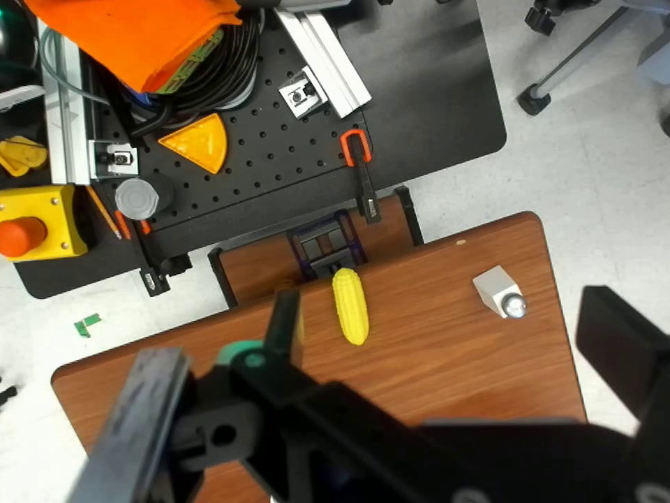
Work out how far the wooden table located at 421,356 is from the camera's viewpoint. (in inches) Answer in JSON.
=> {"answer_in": 24}
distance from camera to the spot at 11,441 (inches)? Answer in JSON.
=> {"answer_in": 56}
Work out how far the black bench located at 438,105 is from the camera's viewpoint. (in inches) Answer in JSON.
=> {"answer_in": 23}
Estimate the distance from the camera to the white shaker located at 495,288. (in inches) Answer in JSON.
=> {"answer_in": 22}
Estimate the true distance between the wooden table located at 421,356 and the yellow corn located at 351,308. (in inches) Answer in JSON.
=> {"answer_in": 5}
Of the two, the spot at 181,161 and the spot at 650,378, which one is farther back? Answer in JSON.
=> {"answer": "spot at 181,161"}
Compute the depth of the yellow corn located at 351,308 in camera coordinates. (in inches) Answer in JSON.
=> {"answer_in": 22}
